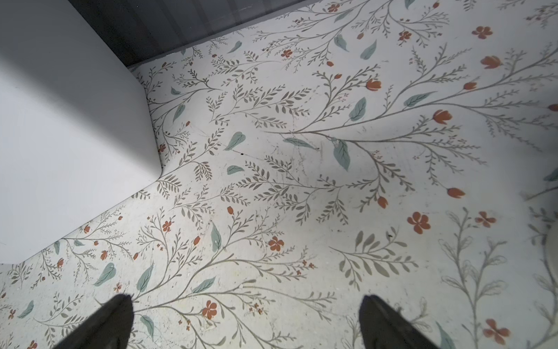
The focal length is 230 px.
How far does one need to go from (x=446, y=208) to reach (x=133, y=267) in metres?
0.328

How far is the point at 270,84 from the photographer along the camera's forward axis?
32.3 cm

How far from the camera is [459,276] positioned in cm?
20.3

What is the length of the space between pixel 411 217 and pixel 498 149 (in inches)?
3.65

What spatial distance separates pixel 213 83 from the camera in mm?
350

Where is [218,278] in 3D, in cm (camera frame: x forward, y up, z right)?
(23.7, -10.1, -6.4)

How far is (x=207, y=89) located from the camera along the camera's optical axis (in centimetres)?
34.8

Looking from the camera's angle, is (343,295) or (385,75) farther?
(385,75)

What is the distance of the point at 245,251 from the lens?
0.242m

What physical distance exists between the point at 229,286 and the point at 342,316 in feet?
0.348

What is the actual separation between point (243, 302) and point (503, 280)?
0.204 m

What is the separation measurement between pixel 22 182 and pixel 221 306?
0.231 m

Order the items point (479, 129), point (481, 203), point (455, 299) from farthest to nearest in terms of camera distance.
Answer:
point (479, 129)
point (481, 203)
point (455, 299)

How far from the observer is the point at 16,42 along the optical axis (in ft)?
0.499

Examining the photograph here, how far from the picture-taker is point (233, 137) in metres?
0.303

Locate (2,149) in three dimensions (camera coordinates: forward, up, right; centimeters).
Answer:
(16.8, 2.0, -23.5)

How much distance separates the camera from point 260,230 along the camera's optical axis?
248 millimetres

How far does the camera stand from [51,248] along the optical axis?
29.7 cm

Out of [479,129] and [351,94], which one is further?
[351,94]

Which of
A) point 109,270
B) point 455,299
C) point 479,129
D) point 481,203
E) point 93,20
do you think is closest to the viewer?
point 455,299

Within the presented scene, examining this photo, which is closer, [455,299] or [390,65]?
[455,299]

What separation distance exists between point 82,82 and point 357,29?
1.094ft

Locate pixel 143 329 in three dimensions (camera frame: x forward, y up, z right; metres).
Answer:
(0.231, -0.154, -0.144)
